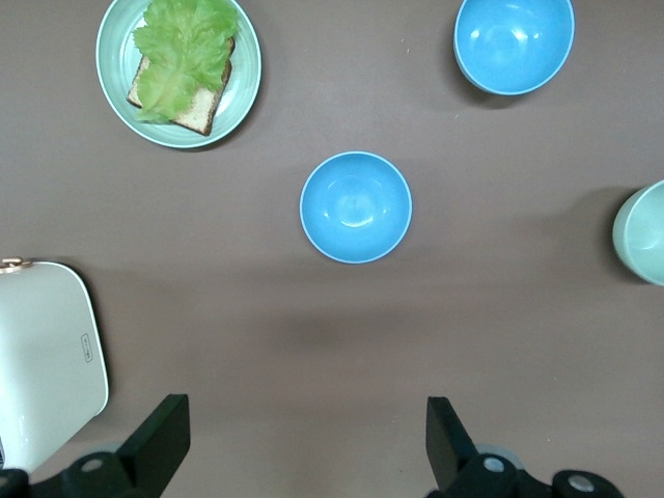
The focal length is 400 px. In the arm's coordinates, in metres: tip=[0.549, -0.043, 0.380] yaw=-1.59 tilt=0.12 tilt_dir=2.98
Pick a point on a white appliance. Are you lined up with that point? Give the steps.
White appliance: pixel (54, 383)
Where the gripper would land: (331, 244)
Gap right in the image ≈ -0.321 m
Gap up in the image ≈ -0.141 m
Image right, in the arm's axes = (cos(yaw), sin(yaw)) = (cos(-1.59), sin(-1.59)) = (-0.019, -1.000)
Image up, in the arm's axes = (-sin(yaw), cos(yaw)) = (1.000, -0.019)
Move = gap right · image right + gap up · image up = -0.321 · (-0.019, -1.000) + (-0.141) · (1.000, -0.019) = (-0.135, 0.324) m
Goal = tip + move = (0.549, -0.043) + (-0.135, 0.324) = (0.414, 0.281) m
Length of the move = √((-0.135)² + 0.324²) = 0.351 m
Lined up (within 0.02 m)? 0.351 ≥ 0.02, so no
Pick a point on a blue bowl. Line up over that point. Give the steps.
Blue bowl: pixel (356, 202)
Where the gripper would land: (331, 244)
Gap right in the image ≈ 0.032 m
Gap up in the image ≈ 0.053 m
Image right, in the arm's axes = (cos(yaw), sin(yaw)) = (cos(-1.59), sin(-1.59)) = (-0.019, -1.000)
Image up, in the arm's axes = (-sin(yaw), cos(yaw)) = (1.000, -0.019)
Move = gap right · image right + gap up · image up = 0.032 · (-0.019, -1.000) + 0.053 · (1.000, -0.019) = (0.052, -0.033) m
Goal = tip + move = (0.549, -0.043) + (0.052, -0.033) = (0.601, -0.076) m
Length of the move = √(0.052² + (-0.033)²) = 0.062 m
Lined up before moving (within 0.02 m)? 0.062 ≥ 0.02, so no
